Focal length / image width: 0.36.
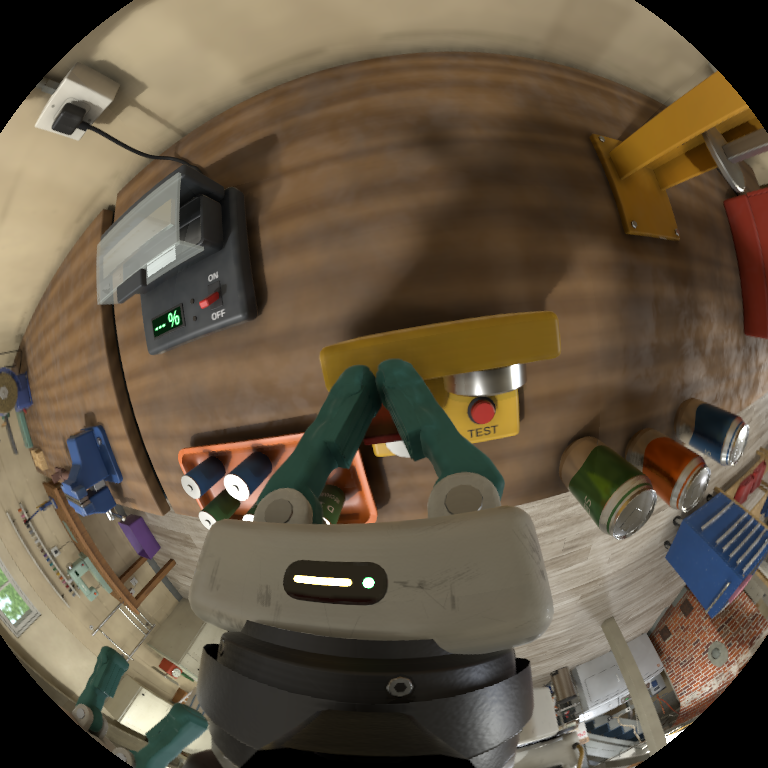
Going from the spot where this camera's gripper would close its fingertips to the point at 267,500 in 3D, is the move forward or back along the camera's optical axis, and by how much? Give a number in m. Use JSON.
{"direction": "back", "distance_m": 0.051}

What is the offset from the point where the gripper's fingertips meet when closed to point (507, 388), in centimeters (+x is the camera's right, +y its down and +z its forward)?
(8.0, 0.4, 3.9)

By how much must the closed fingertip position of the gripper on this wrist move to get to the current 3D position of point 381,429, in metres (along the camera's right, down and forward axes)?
(0.001, 0.021, -0.001)

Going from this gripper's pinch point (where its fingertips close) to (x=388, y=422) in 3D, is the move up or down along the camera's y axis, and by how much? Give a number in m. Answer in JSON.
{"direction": "down", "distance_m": 0.019}

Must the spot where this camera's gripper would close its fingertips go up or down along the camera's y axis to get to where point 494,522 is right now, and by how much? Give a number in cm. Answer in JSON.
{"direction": "down", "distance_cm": 2.5}

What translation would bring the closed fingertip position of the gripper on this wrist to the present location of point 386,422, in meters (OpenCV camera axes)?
(0.003, 0.019, 0.005)

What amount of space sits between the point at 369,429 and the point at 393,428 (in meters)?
0.011

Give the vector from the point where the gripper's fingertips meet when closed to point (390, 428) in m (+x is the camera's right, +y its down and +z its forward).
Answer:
(0.005, 0.021, -0.002)

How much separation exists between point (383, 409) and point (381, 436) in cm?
3.0

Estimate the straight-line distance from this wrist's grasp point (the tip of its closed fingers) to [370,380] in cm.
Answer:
1.3

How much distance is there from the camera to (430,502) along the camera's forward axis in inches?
2.47

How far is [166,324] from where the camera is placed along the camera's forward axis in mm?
250

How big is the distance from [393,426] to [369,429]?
1.1 cm

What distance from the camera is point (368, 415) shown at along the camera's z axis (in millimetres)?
112

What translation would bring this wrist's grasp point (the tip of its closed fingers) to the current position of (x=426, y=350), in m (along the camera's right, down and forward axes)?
(0.026, -0.017, 0.029)

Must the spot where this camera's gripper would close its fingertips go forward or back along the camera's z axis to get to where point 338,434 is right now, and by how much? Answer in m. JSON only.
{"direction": "back", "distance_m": 0.033}

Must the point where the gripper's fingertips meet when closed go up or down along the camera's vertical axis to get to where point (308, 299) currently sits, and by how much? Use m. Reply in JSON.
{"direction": "up", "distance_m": 0.083}

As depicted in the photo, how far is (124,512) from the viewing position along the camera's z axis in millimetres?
1786

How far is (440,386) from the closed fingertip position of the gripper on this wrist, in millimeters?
135

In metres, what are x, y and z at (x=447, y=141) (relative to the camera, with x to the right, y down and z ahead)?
(0.067, -0.257, 0.208)
